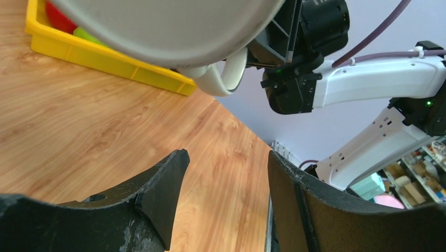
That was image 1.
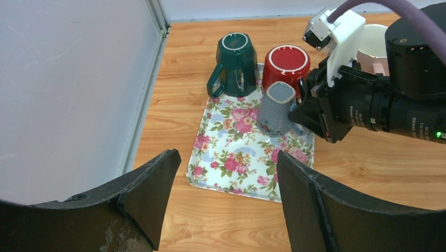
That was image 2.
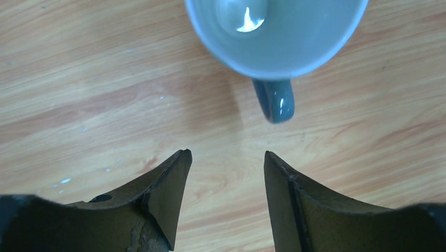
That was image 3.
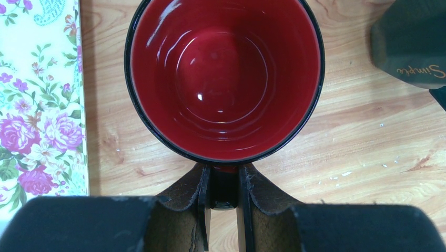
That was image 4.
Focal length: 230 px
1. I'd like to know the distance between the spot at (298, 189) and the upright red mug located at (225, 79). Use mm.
125
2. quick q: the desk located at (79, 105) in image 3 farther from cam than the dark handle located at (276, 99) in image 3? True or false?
True
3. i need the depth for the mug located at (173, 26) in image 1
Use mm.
82
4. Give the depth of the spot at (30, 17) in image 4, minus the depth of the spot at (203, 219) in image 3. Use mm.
-65
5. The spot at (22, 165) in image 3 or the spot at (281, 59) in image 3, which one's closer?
spot at (281, 59) in image 3
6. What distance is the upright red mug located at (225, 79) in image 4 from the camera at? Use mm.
150
